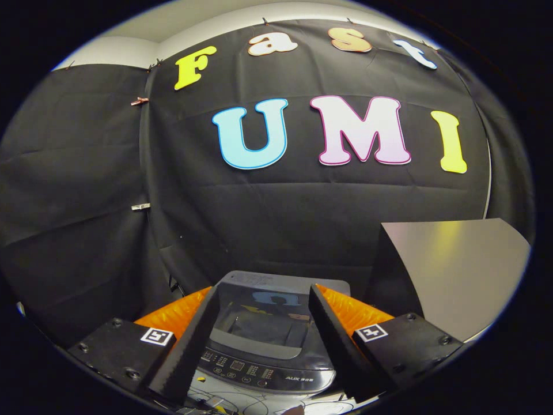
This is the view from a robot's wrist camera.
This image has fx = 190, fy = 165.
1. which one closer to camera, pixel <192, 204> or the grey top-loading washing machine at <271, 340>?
the grey top-loading washing machine at <271, 340>
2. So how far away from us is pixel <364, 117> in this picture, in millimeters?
approx. 538 millimeters
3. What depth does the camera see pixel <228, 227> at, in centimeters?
approx. 81.6 centimeters
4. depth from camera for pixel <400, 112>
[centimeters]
approx. 48.3 centimeters
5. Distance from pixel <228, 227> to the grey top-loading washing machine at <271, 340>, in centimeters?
approx. 57.9 centimeters
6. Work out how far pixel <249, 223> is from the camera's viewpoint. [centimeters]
approx. 77.5 centimeters
